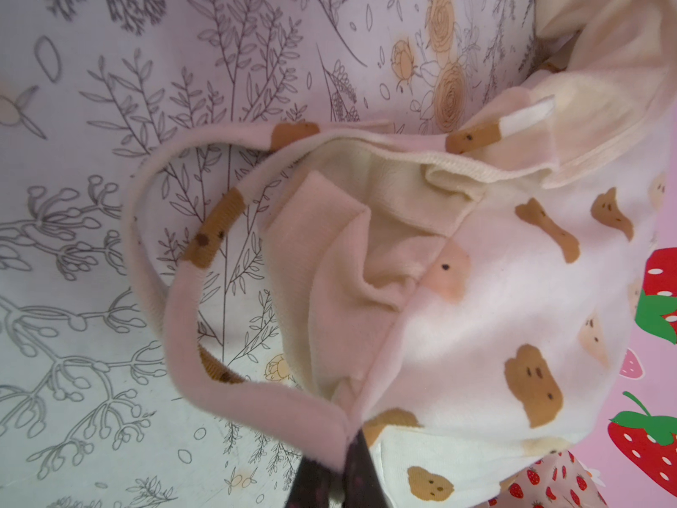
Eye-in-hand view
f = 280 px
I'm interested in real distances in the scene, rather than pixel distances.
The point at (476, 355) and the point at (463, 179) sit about 7 centimetres from each other.
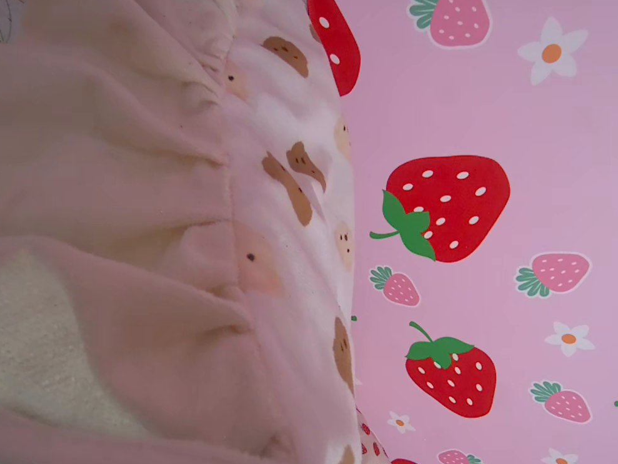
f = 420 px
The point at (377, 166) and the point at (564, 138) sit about 25 centimetres from each other.
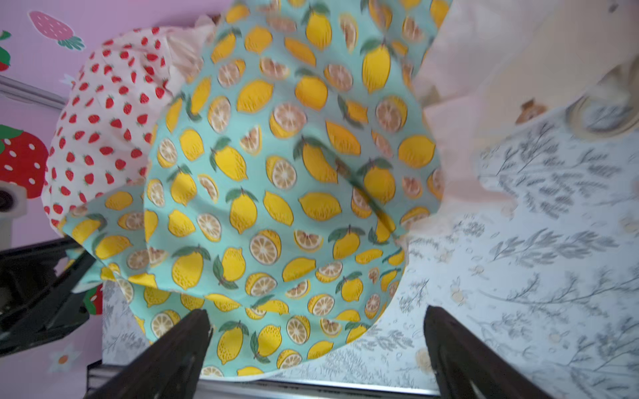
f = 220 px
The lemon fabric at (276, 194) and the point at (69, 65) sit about 86 centimetres from each other.
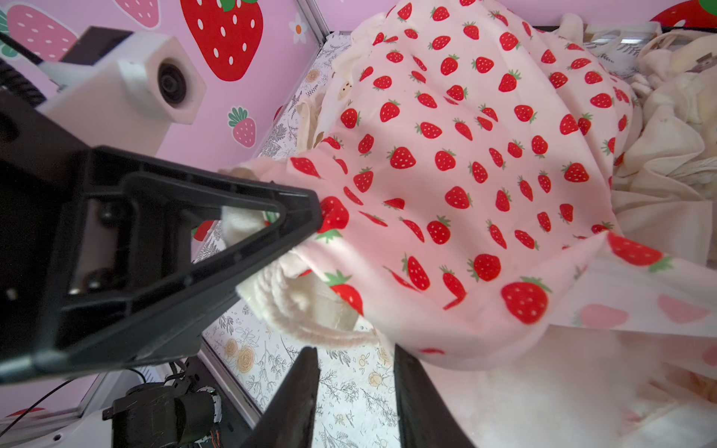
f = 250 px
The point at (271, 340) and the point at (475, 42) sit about 47 centimetres from each other.
